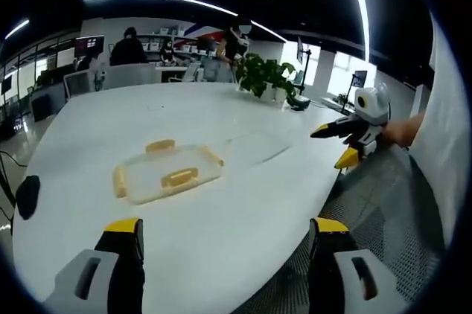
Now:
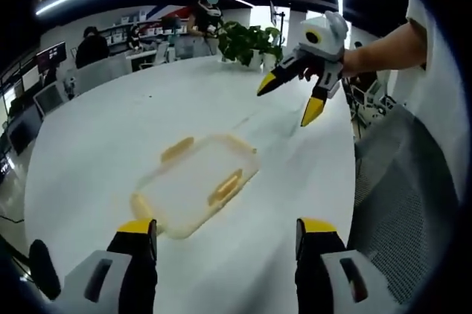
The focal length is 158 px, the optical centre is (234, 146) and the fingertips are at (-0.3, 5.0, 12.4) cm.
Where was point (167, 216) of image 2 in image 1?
[132, 188]
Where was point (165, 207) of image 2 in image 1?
[134, 182]
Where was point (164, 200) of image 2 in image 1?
[136, 177]
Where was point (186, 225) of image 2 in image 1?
[142, 197]
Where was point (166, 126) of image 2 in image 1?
[164, 131]
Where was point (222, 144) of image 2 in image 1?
[198, 152]
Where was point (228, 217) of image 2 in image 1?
[177, 202]
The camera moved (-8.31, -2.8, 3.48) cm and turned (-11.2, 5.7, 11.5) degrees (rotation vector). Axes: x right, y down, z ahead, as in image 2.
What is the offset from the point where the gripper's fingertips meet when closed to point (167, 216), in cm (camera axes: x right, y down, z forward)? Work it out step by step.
Same point in image 1: (132, 188)
Lens distortion: too large to triangulate
Estimated depth ≈ 16.5 cm
Right of the camera ≈ -8.1 cm
Down from the camera ≈ 8.5 cm
Offset = (right, down, depth) - fingertips = (-8.1, 8.5, 16.5) - (-0.3, 5.0, 12.4) = (-7.8, 3.5, 4.1) cm
Is that point where the fingertips would close? no
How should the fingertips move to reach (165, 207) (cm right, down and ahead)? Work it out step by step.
Same point in image 1: (134, 182)
Lens distortion: too large to triangulate
Estimated depth ≈ 17.4 cm
Right of the camera ≈ -8.7 cm
Down from the camera ≈ 7.7 cm
Offset = (right, down, depth) - fingertips = (-8.7, 7.7, 17.4) - (-0.3, 5.0, 12.4) = (-8.4, 2.7, 5.0) cm
Is that point where the fingertips would close? no
